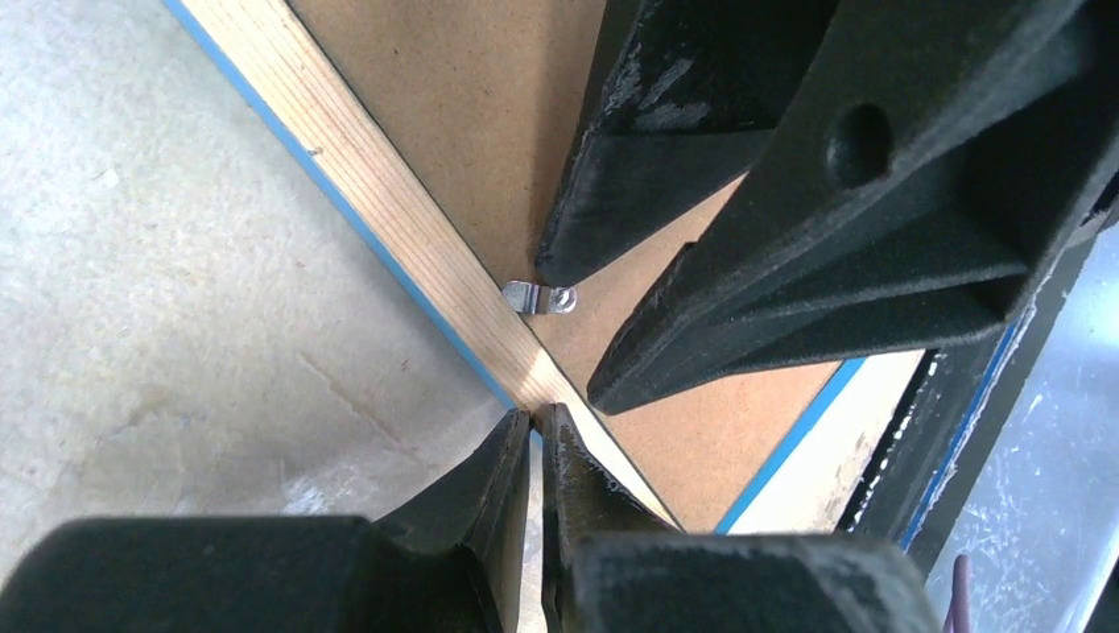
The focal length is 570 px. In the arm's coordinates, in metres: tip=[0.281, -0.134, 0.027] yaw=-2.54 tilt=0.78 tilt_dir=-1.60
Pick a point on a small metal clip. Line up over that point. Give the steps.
Small metal clip: at (533, 300)
Going straight down, the gripper lands at: (510, 397)
Gap right in the picture ≈ 0.002 m
Gap up in the picture ≈ 0.030 m
Picture right, in the arm's axes = (cos(yaw), sin(yaw)) = (cos(-2.54), sin(-2.54)) = (-0.824, -0.566)
Picture up, in the arm's axes = (-sin(yaw), cos(yaw)) = (0.566, -0.824)
Move = gap right · picture right + gap up · picture up = 0.002 · (-0.824, -0.566) + 0.030 · (0.566, -0.824) = (0.015, -0.026) m
Target = tip + move = (0.281, -0.134) + (0.015, -0.026) = (0.296, -0.160) m
Length of the move = √(0.015² + (-0.026)²) = 0.030 m
Lined up before moving (within 0.02 m)? 0.030 ≥ 0.02, so no
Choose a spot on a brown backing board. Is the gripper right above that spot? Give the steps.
Brown backing board: at (463, 71)
Going straight down, the gripper lands at: (510, 397)
Gap right in the picture ≈ -0.017 m
Gap up in the picture ≈ 0.083 m
Picture right, in the arm's axes = (cos(yaw), sin(yaw)) = (cos(-2.54), sin(-2.54)) = (-0.824, -0.566)
Picture up, in the arm's axes = (-sin(yaw), cos(yaw)) = (0.566, -0.824)
Move = gap right · picture right + gap up · picture up = -0.017 · (-0.824, -0.566) + 0.083 · (0.566, -0.824) = (0.061, -0.059) m
Target = tip + move = (0.281, -0.134) + (0.061, -0.059) = (0.342, -0.193) m
Length of the move = √(0.061² + (-0.059)²) = 0.085 m
Lined up (within 0.02 m)? 0.085 ≥ 0.02, so no
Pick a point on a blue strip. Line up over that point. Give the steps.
Blue strip: at (297, 150)
Going straight down, the gripper lands at: (510, 397)
Gap right in the picture ≈ -0.050 m
Gap up in the picture ≈ 0.066 m
Picture right, in the arm's axes = (cos(yaw), sin(yaw)) = (cos(-2.54), sin(-2.54)) = (-0.824, -0.566)
Picture up, in the arm's axes = (-sin(yaw), cos(yaw)) = (0.566, -0.824)
Move = gap right · picture right + gap up · picture up = -0.050 · (-0.824, -0.566) + 0.066 · (0.566, -0.824) = (0.079, -0.026) m
Target = tip + move = (0.281, -0.134) + (0.079, -0.026) = (0.360, -0.160) m
Length of the move = √(0.079² + (-0.026)²) = 0.083 m
Lined up before moving (within 0.02 m)? 0.083 ≥ 0.02, so no
